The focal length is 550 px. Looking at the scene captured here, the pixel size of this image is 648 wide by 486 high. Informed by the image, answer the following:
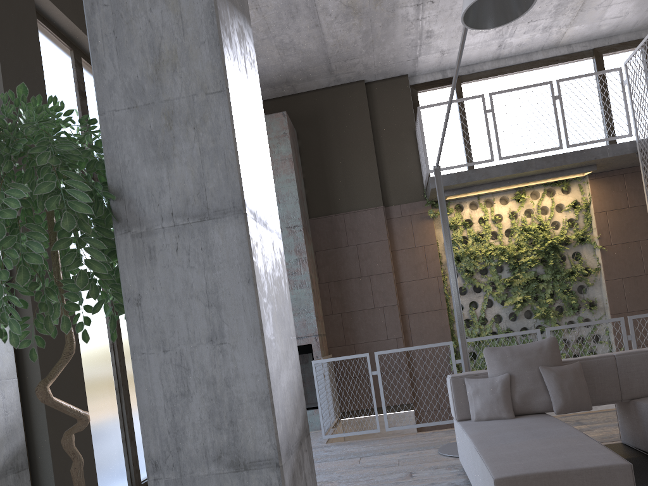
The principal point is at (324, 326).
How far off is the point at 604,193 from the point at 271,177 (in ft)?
24.8

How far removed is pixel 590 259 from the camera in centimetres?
831

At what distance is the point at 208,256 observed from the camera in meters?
1.60

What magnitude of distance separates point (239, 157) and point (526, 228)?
25.1 ft

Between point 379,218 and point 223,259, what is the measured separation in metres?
7.13

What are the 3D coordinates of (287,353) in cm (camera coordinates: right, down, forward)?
(-12, 9, 187)

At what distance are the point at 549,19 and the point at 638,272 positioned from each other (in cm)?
375

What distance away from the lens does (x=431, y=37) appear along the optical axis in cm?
758

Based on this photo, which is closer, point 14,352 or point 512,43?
point 14,352

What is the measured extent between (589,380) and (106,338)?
4.06 m

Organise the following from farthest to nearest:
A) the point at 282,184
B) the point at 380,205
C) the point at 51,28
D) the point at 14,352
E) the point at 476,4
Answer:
the point at 380,205
the point at 282,184
the point at 51,28
the point at 14,352
the point at 476,4

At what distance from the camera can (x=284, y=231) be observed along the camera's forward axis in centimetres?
785

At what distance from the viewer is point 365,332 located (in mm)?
8492

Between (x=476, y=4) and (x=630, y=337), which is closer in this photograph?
(x=476, y=4)

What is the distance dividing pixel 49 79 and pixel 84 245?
12.5 feet

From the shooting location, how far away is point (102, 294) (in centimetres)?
226

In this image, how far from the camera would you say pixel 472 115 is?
8586 mm

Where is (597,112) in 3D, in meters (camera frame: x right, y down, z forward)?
(4.12, -3.21, 8.35)

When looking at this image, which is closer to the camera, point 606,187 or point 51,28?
point 51,28

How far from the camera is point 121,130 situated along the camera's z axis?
1.64 meters

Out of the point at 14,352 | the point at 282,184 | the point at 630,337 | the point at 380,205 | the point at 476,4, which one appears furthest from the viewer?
the point at 380,205

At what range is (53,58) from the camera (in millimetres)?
4805

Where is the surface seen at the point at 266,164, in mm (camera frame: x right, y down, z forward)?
(-206, -585, 2000)
